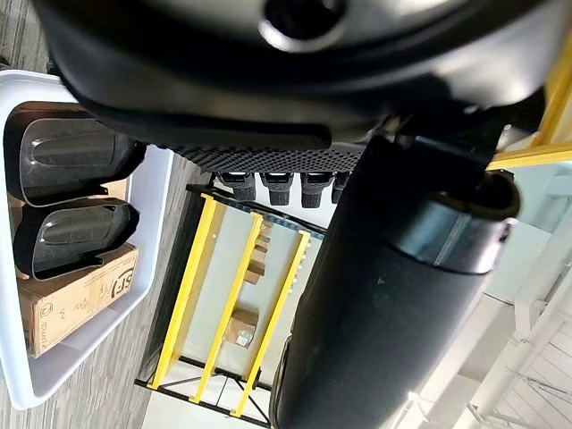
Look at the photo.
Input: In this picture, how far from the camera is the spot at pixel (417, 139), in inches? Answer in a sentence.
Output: The camera sees the spot at pixel (417, 139) at a depth of 2.1 inches.
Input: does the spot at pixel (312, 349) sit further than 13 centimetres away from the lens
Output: No
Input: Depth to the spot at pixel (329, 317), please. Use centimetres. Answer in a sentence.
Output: Along the camera's viewing axis, the spot at pixel (329, 317) is 7.2 centimetres out.
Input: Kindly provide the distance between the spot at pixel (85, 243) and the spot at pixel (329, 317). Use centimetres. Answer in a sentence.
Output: The distance separating the spot at pixel (85, 243) and the spot at pixel (329, 317) is roughly 63.4 centimetres.
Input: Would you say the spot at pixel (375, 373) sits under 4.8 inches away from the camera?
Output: Yes
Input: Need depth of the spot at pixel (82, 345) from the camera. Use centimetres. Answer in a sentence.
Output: From the viewpoint of this photo, the spot at pixel (82, 345) is 57.5 centimetres away.
